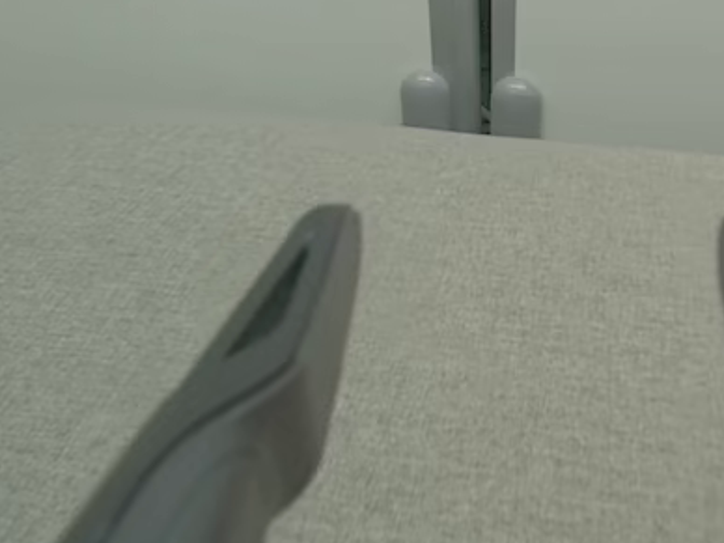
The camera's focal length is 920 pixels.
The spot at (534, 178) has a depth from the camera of 0.37 m.
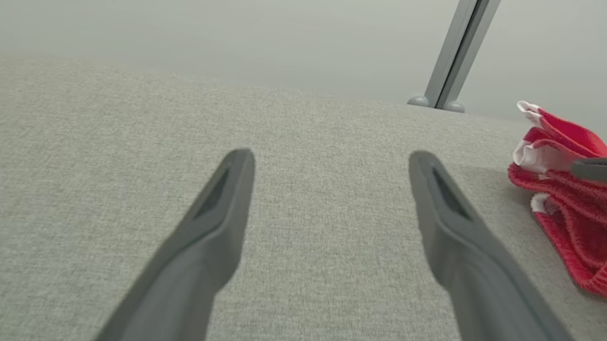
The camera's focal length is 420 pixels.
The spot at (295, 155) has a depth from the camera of 0.31 m.
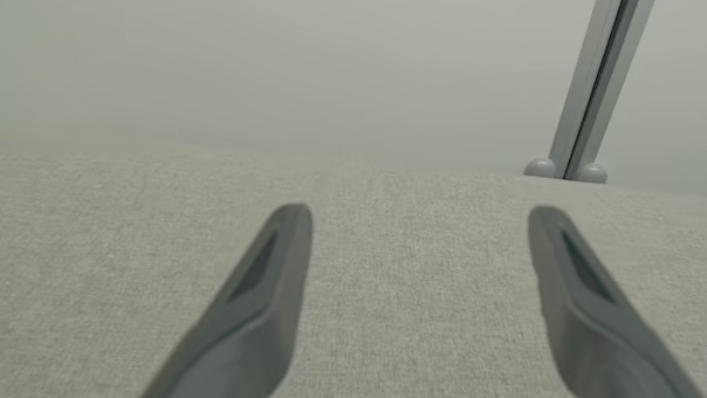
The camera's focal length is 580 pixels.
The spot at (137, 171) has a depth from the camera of 0.39 m.
